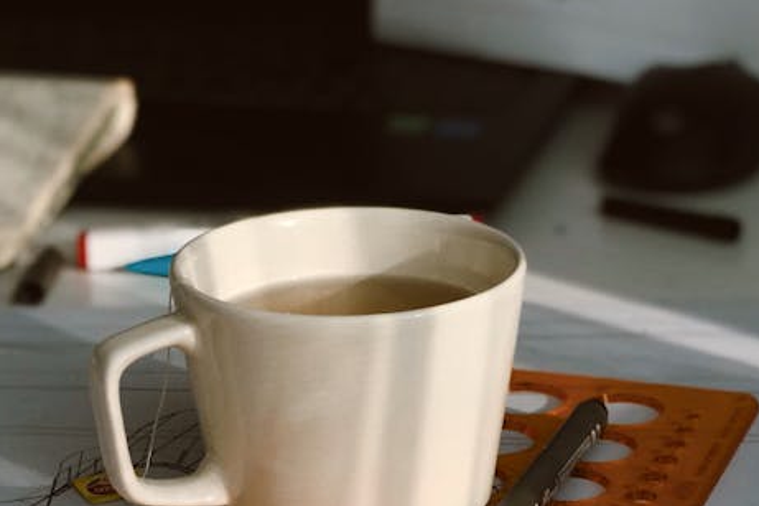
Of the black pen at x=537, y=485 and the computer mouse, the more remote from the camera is the computer mouse.
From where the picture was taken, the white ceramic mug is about 0.769 meters away.
